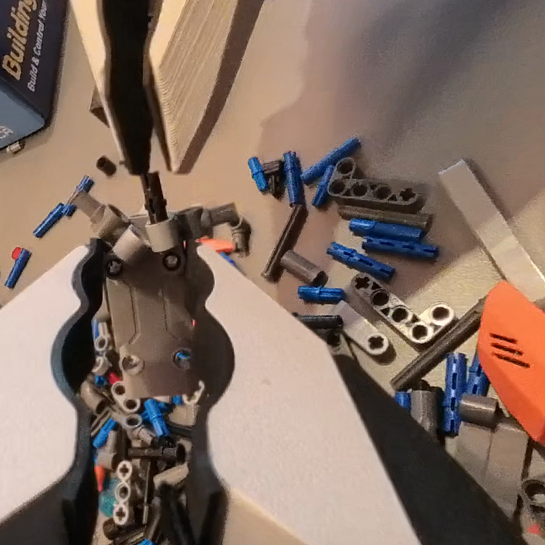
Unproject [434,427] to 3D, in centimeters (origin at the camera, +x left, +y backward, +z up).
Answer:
(-4.4, -16.3, -4.5)

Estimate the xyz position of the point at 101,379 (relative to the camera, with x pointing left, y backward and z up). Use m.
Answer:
(0.074, -0.214, -0.046)

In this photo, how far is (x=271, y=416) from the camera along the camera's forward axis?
0.082 meters

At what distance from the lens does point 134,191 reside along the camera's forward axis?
0.838 feet

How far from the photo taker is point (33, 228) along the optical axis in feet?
0.910

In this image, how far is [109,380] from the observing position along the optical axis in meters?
0.213

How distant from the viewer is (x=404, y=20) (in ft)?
0.743

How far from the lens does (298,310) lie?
0.201 m

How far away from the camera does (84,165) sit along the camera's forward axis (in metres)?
0.277

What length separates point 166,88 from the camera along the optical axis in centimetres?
11.4

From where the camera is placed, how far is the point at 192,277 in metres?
0.130

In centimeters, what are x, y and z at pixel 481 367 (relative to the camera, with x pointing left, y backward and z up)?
(-5.8, -16.9, -2.8)
